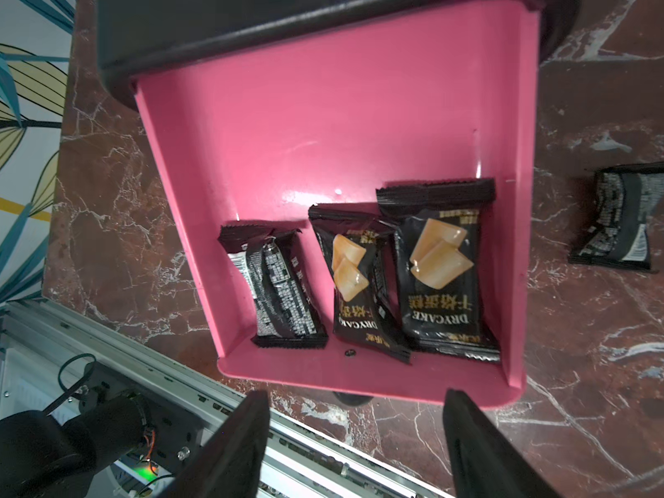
<question>sideways offset the black packet seen at (631, 187) vs gripper
A) 18.3 cm to the right
B) 18.3 cm to the left</question>
<answer>A</answer>
<question>How far does the black packet seen at (631, 187) lie from the point of view of this shot?
A) 39.2 cm
B) 27.0 cm
C) 18.6 cm
D) 56.9 cm</question>
<answer>C</answer>
<question>Teleop question: on the wrist feed, do I drive up or down to aim at the black packet seen at (631, 187)?
A) up
B) down</question>
<answer>A</answer>
